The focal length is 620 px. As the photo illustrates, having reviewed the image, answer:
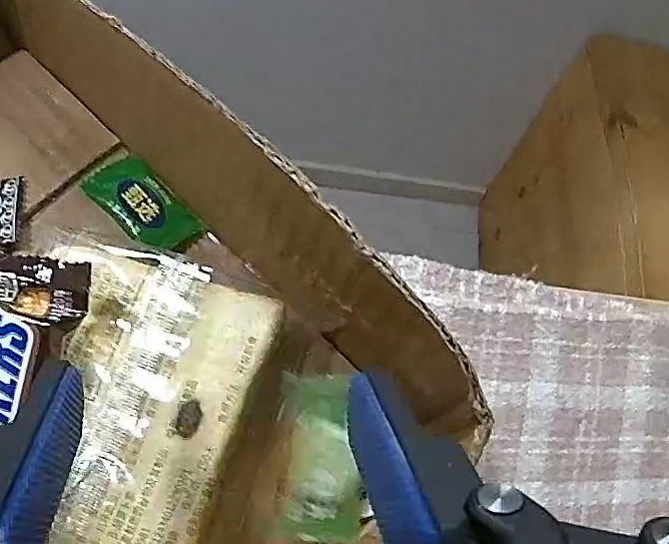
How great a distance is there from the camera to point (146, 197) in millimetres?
223

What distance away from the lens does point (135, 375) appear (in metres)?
0.163

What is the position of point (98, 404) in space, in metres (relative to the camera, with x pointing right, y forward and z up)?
(-0.063, 0.159, -0.037)

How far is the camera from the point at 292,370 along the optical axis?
206mm

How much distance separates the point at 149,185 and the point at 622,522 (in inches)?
9.10

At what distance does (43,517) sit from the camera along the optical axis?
3.39 inches

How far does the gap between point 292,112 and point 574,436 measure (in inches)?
27.65

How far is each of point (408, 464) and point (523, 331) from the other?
0.154 meters

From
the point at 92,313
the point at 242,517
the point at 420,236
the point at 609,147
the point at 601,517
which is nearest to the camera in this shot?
the point at 92,313

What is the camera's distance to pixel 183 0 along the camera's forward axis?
0.645m

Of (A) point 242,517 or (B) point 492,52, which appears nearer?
(A) point 242,517

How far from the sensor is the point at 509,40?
0.682 metres

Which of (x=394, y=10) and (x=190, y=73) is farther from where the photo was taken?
(x=190, y=73)

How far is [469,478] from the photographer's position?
92 mm

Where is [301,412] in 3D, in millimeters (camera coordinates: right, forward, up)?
(-9, 194, -45)

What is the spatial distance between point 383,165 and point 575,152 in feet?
1.139

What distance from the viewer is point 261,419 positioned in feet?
0.612

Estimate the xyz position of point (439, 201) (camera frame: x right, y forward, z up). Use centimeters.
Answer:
(17.9, 103.2, 11.5)

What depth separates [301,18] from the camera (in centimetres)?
67.1

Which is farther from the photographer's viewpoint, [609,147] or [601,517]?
[609,147]

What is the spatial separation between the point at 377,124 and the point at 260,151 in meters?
0.715

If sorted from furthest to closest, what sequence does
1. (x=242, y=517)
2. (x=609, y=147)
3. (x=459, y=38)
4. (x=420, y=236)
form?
(x=420, y=236) > (x=459, y=38) > (x=609, y=147) > (x=242, y=517)

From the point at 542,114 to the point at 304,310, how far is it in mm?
686
